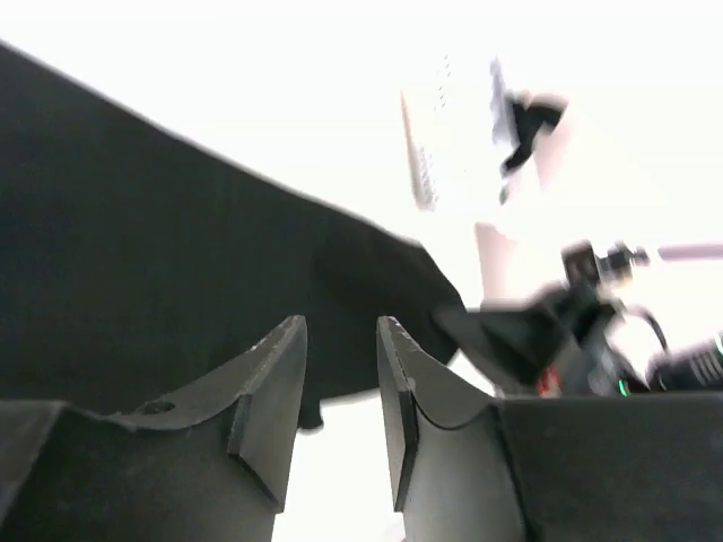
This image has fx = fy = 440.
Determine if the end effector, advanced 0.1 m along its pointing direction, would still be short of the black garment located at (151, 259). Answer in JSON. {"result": false}
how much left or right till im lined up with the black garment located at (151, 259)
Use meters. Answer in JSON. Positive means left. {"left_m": 0.102}
